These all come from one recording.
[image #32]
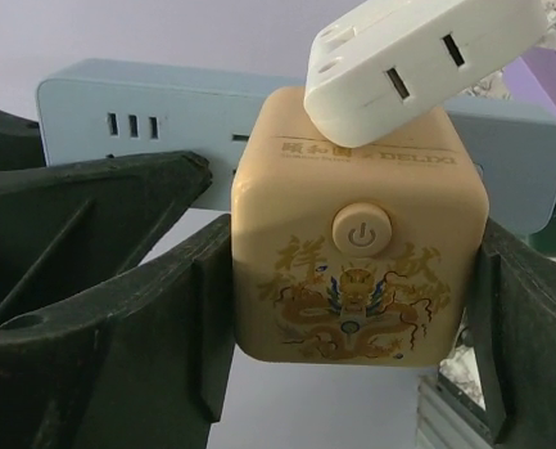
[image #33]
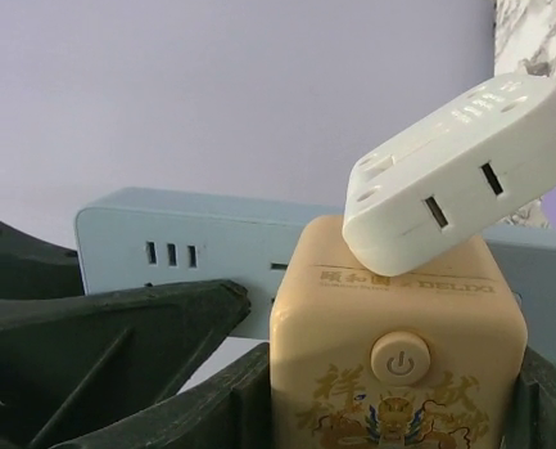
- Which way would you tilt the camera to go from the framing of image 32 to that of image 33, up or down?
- Up.
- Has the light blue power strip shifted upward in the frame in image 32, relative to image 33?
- Yes.
